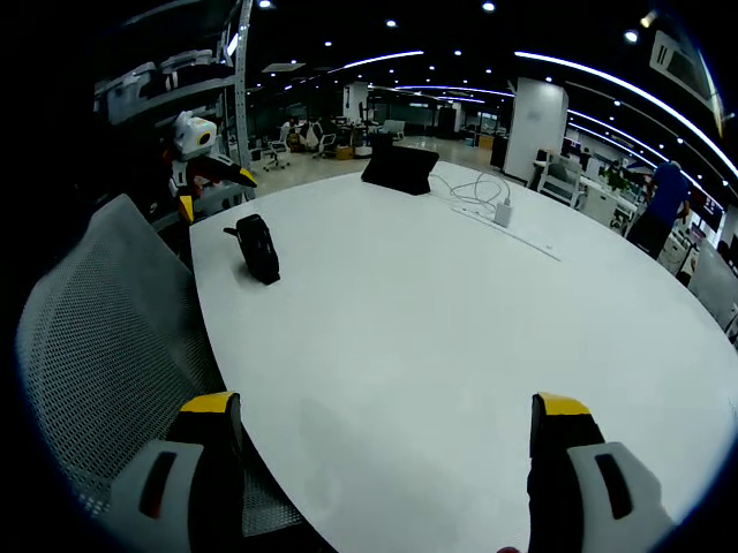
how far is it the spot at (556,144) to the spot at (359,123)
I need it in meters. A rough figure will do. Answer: Roughly 4.46 meters.
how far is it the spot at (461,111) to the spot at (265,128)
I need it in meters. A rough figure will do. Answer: Roughly 4.98 meters.
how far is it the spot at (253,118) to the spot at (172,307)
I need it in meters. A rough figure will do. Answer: Roughly 6.33 meters.
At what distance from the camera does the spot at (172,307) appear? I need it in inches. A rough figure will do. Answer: Estimated at 10 inches.
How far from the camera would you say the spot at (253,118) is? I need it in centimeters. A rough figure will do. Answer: I'd say 432 centimeters.
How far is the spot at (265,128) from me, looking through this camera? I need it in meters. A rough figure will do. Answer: I'd say 4.56 meters.
